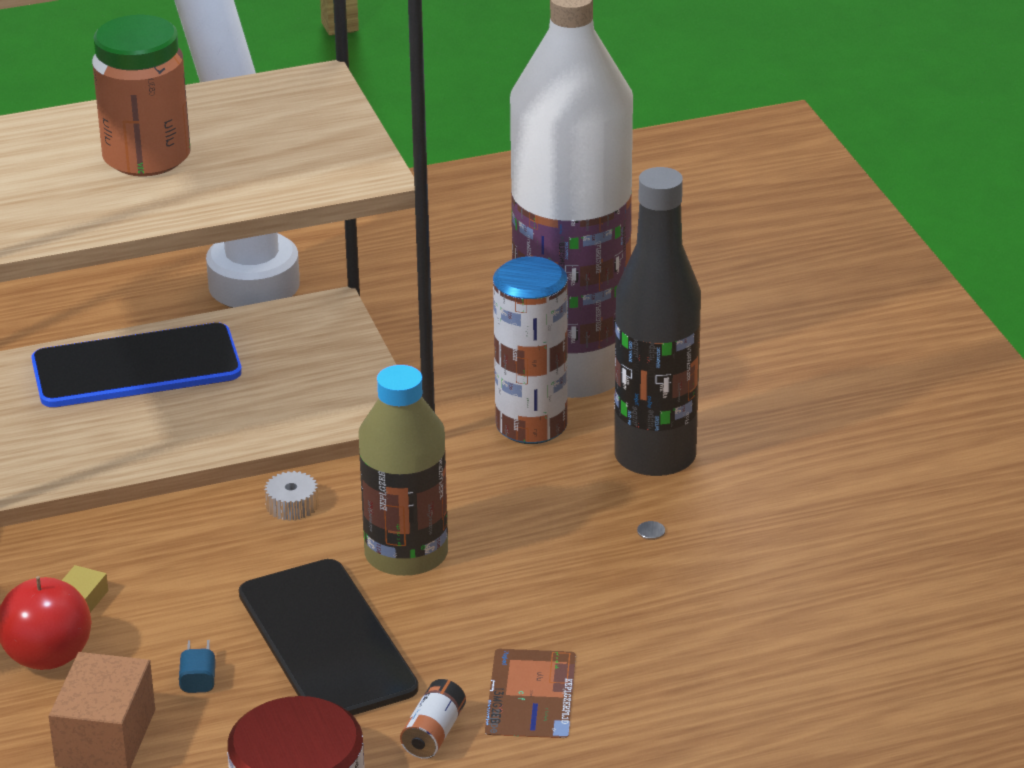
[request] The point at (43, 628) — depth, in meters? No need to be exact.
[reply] About 1.9 m.
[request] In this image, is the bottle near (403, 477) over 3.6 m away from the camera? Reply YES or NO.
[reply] NO
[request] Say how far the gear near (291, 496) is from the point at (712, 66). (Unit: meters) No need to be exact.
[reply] approx 2.4 m
